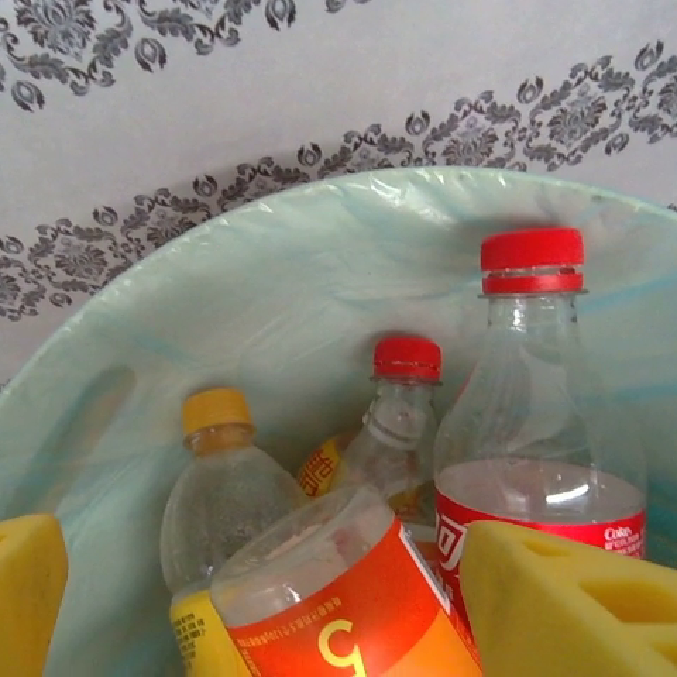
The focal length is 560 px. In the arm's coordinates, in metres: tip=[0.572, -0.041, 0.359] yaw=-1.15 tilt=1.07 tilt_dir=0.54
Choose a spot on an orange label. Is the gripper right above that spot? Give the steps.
Orange label: pixel (382, 621)
Going straight down, the gripper lands at: (313, 610)
Error right in the picture ≈ 0.018 m
Error up in the picture ≈ -0.003 m
Picture right, in the arm's axes = (cos(yaw), sin(yaw)) = (cos(-1.15), sin(-1.15)) = (0.408, -0.913)
Picture up, in the arm's axes = (-sin(yaw), cos(yaw)) = (0.913, 0.408)
Move = error right * picture right + error up * picture up = 0.018 * (0.408, -0.913) + (-0.003) * (0.913, 0.408) = (0.005, -0.018) m
New position = tip + move = (0.572, -0.041) + (0.005, -0.018) = (0.577, -0.059) m
Distance to move = sqrt(0.005^2 + (-0.018)^2) = 0.019 m
Lined up (within 0.02 m)? 0.019 < 0.02, so yes
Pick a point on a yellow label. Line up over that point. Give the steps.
Yellow label: pixel (209, 655)
Going straight down, the gripper lands at: (313, 610)
Error right in the picture ≈ -0.040 m
Error up in the picture ≈ -0.008 m
Picture right, in the arm's axes = (cos(yaw), sin(yaw)) = (cos(-1.15), sin(-1.15)) = (0.408, -0.913)
Picture up, in the arm's axes = (-sin(yaw), cos(yaw)) = (0.913, 0.408)
Move = error right * picture right + error up * picture up = -0.040 * (0.408, -0.913) + (-0.008) * (0.913, 0.408) = (-0.024, 0.033) m
New position = tip + move = (0.572, -0.041) + (-0.024, 0.033) = (0.548, -0.008) m
Distance to move = sqrt((-0.024)^2 + 0.033^2) = 0.041 m
Lined up before moving (within 0.02 m)? 0.041 >= 0.02, so no
